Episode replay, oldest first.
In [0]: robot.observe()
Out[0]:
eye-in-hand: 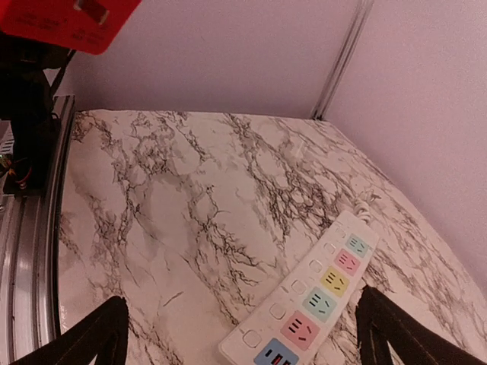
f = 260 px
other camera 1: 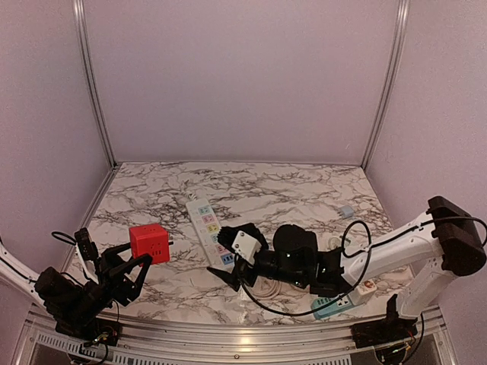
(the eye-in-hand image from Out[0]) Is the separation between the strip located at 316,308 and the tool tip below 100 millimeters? No
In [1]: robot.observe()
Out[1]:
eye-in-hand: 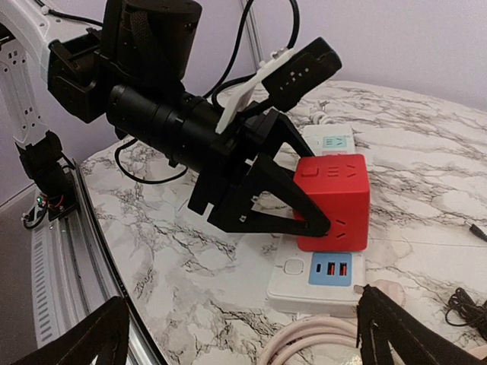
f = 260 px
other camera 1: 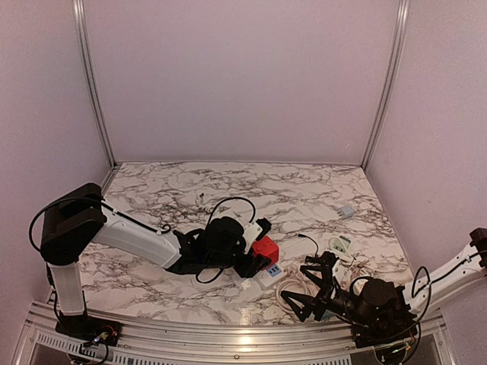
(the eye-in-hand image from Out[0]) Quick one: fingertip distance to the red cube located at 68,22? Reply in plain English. From the fingertips, the distance to the red cube located at 68,22 comes to 129 millimeters.
